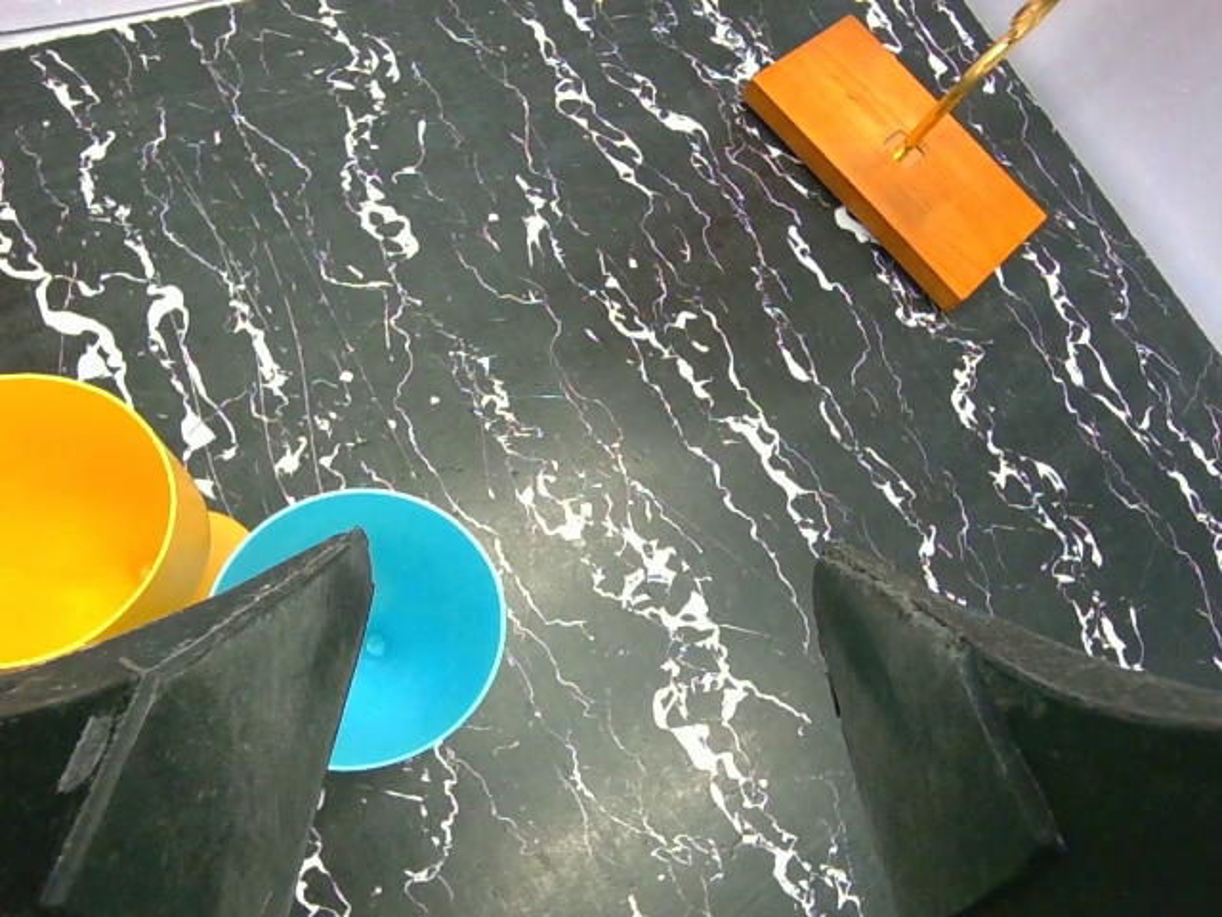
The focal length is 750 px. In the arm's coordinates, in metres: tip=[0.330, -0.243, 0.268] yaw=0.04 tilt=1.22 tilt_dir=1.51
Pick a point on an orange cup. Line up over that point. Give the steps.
Orange cup: at (107, 539)
Going straight down, the gripper lands at: (518, 614)
Offset right in the image ~ -0.151 m
Offset up in the image ~ 0.036 m
Image right, in the arm's axes = (cos(yaw), sin(yaw)) = (cos(0.04), sin(0.04)) = (0.999, 0.040)
Image up, in the arm's axes = (-sin(yaw), cos(yaw)) = (-0.040, 0.999)
Move = offset right * image right + offset up * image up = -0.151 * (0.999, 0.040) + 0.036 * (-0.040, 0.999) = (-0.152, 0.030) m
New position = tip + move = (0.330, -0.243) + (-0.152, 0.030) = (0.178, -0.213) m
Distance to move = sqrt((-0.152)**2 + 0.030**2) = 0.155 m
Lined up already (within 0.02 m)? 0.155 >= 0.02, so no
